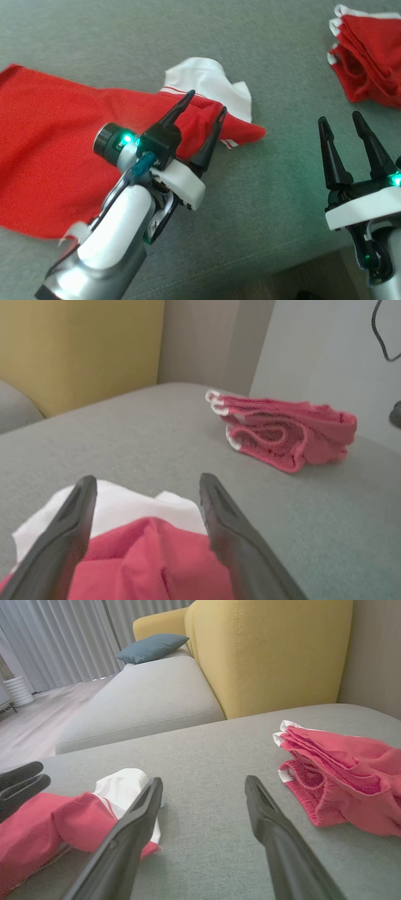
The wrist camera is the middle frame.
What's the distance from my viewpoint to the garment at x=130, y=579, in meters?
0.112 m
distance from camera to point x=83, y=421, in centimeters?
36.1 cm
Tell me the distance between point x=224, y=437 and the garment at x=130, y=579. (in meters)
0.284 m
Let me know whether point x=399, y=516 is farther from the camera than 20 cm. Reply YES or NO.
YES
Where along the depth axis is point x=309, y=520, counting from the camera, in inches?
10.8 in
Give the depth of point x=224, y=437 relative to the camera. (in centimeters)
37.9 cm
